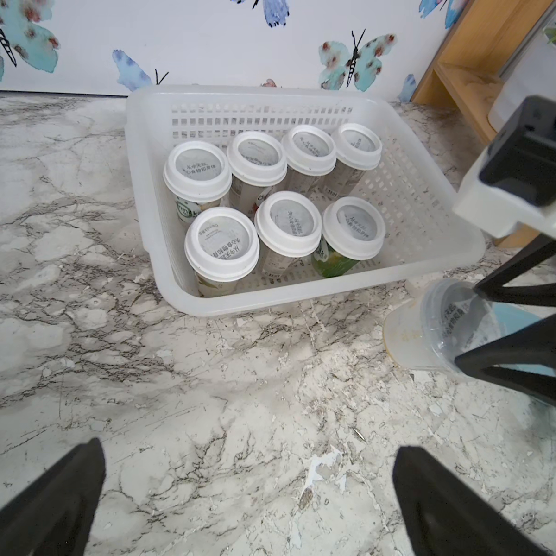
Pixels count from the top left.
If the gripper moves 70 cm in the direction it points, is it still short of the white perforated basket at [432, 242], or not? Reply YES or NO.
NO
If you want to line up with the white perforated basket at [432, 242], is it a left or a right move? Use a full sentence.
To bring the tool in line with the white perforated basket at [432, 242], nudge it right.
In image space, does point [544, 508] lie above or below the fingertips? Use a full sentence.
Point [544, 508] appears below the fingertips in the photo.
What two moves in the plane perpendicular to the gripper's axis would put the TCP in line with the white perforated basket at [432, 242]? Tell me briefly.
Go 21.1 cm right and 3.2 cm down.
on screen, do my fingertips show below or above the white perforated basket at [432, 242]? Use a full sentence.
The fingertips appear below the white perforated basket at [432, 242] in the frame.
